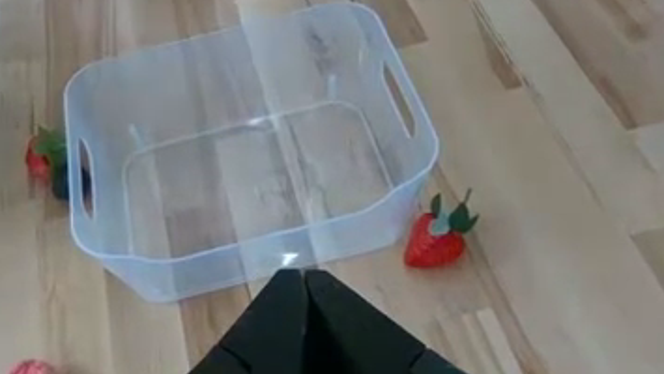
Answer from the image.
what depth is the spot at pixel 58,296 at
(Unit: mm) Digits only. 357
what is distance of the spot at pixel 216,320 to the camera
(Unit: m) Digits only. 0.348
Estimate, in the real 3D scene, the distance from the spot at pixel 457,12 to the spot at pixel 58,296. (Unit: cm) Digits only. 35.3
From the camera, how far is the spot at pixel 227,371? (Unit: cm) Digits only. 6.6
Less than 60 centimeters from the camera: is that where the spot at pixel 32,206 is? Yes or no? Yes.
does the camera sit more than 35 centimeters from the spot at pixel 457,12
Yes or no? Yes.
